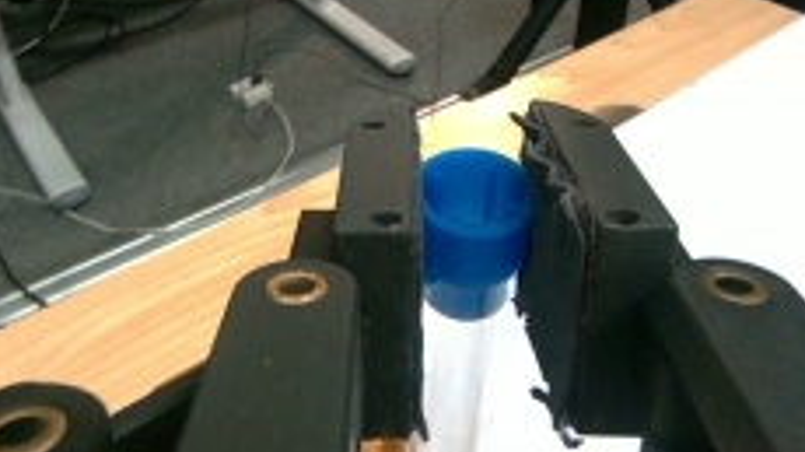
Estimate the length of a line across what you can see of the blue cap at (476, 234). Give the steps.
Real size: about 2.1 cm
Opposite edges: (476, 152), (476, 317)
Apparent size = 317 - 152 = 165 px
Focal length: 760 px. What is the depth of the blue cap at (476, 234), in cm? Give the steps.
Depth = focal length * real size / apparent size = 760 * 2.1 / 165 = 9.7 cm
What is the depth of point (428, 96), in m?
1.627
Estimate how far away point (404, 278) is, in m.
0.077
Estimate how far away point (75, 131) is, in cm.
153.3
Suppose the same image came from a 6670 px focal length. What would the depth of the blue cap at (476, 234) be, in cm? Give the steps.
Depth = focal length * real size / apparent size = 6670 * 2.1 / 165 = 84.9 cm
